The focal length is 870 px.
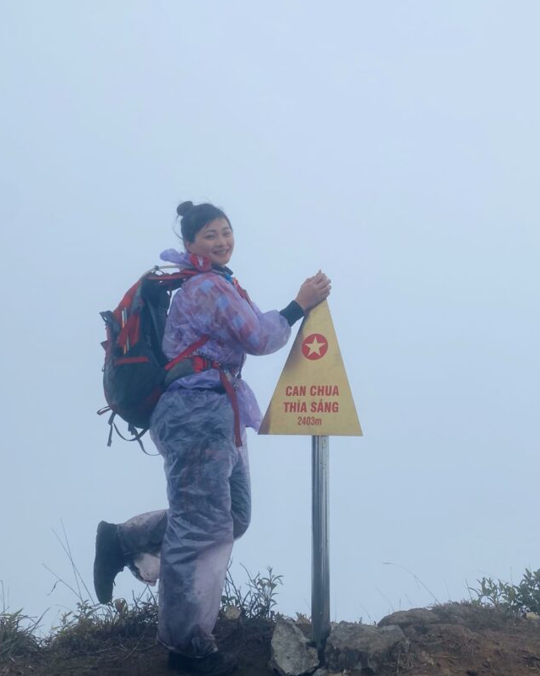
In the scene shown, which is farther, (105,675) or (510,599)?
(510,599)

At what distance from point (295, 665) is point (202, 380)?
1.51m

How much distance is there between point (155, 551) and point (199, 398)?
95 cm

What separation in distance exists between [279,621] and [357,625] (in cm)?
45

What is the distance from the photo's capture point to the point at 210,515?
4.48 metres

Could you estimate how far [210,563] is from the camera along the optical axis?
446 centimetres

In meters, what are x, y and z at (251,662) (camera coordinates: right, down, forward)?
(-0.10, 1.70, 4.56)

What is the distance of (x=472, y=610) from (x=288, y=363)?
1.89m

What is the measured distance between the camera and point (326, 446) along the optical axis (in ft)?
15.1

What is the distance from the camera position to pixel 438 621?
479cm

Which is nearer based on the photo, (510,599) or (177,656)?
(177,656)

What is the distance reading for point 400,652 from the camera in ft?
13.7

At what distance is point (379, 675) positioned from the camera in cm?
408

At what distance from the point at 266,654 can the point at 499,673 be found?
1.22m

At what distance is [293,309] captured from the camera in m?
4.69

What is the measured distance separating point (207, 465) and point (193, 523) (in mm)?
298

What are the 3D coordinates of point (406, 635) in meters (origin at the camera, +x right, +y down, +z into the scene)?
(0.71, 1.55, 4.51)

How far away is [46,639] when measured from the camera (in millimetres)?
4967

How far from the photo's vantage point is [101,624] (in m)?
5.06

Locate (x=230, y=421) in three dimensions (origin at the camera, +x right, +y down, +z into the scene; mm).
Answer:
(-211, 445, 4622)
